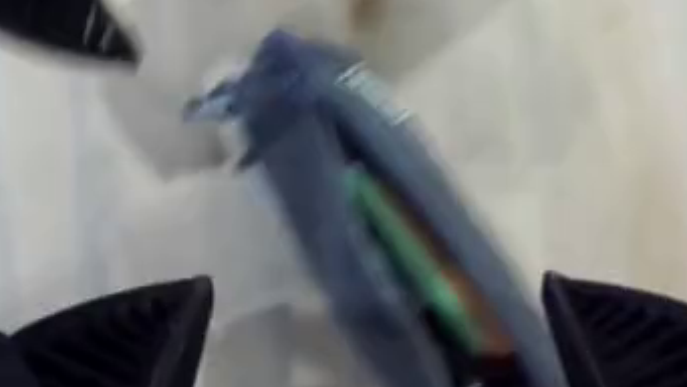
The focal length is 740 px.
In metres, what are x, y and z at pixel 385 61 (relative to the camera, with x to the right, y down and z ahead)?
(0.024, -0.073, 0.413)

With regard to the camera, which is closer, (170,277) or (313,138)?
(313,138)

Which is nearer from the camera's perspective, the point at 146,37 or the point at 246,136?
the point at 246,136

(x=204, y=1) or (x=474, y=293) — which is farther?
(x=204, y=1)

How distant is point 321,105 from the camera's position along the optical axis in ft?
1.053

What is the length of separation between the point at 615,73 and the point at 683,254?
10.8 centimetres

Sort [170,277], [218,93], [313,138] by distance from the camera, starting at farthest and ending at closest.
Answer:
1. [170,277]
2. [218,93]
3. [313,138]

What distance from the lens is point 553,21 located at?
41.7 cm

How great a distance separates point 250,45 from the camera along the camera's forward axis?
0.413 m

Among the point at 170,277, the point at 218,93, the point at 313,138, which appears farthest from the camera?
the point at 170,277

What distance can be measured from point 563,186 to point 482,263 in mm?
84

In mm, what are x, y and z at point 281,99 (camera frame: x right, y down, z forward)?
(-27, -41, 331)

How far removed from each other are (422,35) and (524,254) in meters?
0.135

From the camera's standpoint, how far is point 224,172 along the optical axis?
1.328 feet

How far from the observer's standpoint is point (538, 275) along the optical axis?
0.399 meters

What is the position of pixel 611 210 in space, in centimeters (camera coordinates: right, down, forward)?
(14.9, 1.0, 40.4)

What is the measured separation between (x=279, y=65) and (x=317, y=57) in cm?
1.8

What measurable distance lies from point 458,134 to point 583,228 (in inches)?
3.41

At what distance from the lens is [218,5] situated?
415 millimetres

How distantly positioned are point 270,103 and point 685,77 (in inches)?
9.48

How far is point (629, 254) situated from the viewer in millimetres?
401

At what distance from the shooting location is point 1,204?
1.319 ft

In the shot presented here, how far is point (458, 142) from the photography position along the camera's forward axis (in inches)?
16.06
